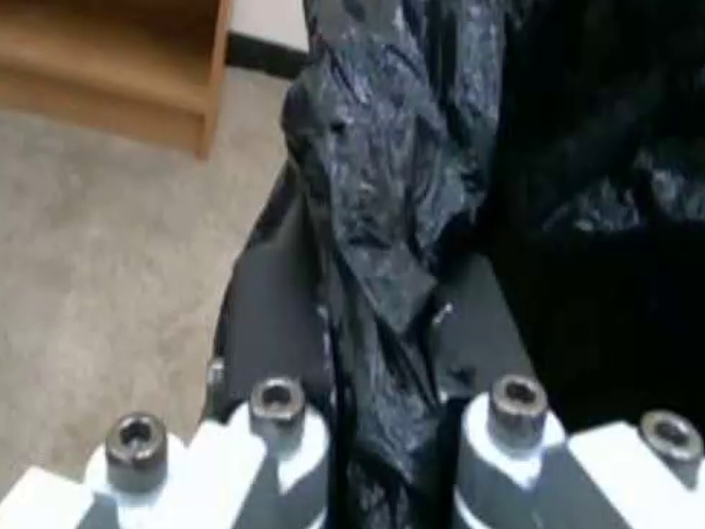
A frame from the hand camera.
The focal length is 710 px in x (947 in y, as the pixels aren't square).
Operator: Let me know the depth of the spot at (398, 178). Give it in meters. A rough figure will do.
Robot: It's roughly 0.11 meters from the lens.
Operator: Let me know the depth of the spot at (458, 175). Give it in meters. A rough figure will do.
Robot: It's roughly 0.12 meters from the lens.
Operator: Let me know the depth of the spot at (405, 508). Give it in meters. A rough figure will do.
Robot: It's roughly 0.10 meters from the lens.
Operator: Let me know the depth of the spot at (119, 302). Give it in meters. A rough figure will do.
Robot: It's roughly 0.78 meters from the lens.
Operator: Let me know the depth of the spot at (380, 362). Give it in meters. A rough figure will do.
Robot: It's roughly 0.10 meters from the lens.
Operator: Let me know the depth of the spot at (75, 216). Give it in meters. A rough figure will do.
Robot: It's roughly 0.86 meters from the lens.
